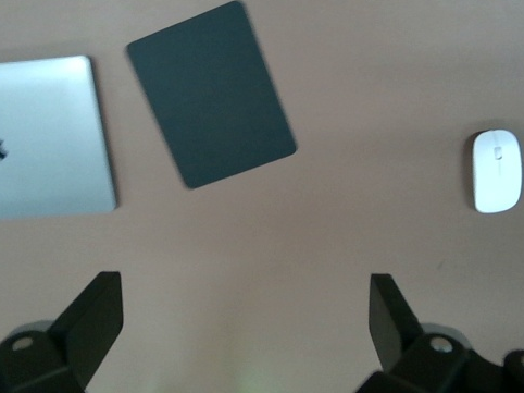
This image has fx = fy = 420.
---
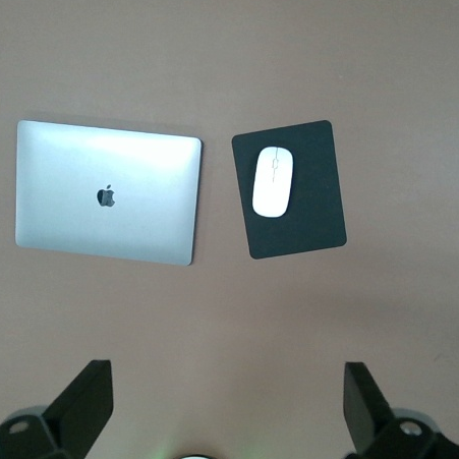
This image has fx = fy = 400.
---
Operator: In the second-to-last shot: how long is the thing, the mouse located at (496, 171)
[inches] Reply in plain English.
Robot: My estimate is 4 inches.
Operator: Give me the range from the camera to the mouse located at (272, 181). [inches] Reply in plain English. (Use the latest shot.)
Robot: 25 inches, roughly.
